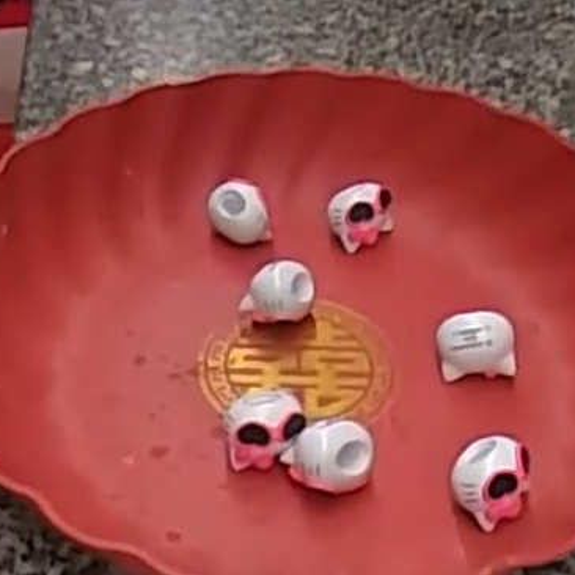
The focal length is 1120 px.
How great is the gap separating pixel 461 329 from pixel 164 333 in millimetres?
106

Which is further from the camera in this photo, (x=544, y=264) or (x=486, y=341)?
(x=544, y=264)

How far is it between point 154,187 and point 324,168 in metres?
0.07

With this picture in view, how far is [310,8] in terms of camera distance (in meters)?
0.62

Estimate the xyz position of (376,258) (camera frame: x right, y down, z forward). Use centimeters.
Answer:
(3.6, -1.2, 45.3)

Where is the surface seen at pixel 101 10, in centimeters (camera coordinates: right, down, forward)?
(-10.1, -15.0, 60.4)

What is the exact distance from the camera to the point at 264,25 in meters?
0.60

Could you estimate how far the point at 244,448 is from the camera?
0.35 m

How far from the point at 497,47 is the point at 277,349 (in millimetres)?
257

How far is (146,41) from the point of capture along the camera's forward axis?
585 mm

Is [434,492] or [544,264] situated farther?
[544,264]

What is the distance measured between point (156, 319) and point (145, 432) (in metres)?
0.05

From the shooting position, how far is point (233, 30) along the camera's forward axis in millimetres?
597

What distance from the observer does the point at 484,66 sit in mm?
574

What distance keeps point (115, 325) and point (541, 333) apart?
0.16 metres

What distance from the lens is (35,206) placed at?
418 millimetres

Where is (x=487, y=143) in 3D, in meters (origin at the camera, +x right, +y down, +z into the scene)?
(0.079, -0.057, 0.448)

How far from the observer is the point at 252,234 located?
0.45 meters

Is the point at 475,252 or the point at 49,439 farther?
the point at 475,252

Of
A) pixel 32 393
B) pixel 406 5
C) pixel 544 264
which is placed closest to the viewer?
pixel 32 393

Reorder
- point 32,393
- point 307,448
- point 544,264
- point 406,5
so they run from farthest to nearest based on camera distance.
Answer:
point 406,5 > point 544,264 > point 32,393 > point 307,448

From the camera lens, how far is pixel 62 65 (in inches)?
22.07

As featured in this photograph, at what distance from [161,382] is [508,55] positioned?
290 millimetres
